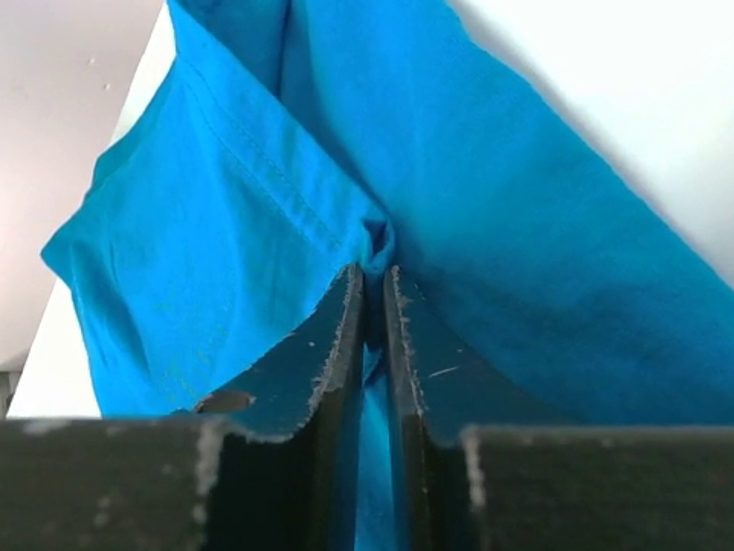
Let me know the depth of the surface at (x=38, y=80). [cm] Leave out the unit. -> 34.9
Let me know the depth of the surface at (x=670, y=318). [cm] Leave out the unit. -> 12.7
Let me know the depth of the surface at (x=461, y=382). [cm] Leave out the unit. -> 8.5
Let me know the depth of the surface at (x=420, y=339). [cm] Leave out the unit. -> 10.7
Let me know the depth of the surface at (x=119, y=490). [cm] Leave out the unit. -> 3.6
